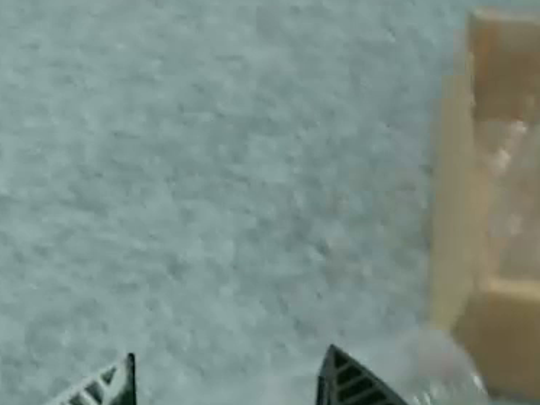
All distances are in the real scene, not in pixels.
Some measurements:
Operator: Judging from the image, how far is the point at column 300, row 355 from the point at column 251, row 281?
Robot: 36 mm
Operator: The point at column 248, row 253 — depth?
Robot: 256 mm
Operator: Report the depth value at the point at column 287, row 336.
Robot: 233 mm
Operator: Could you estimate how far the point at column 296, row 398 is from the camera?
Robot: 215 mm
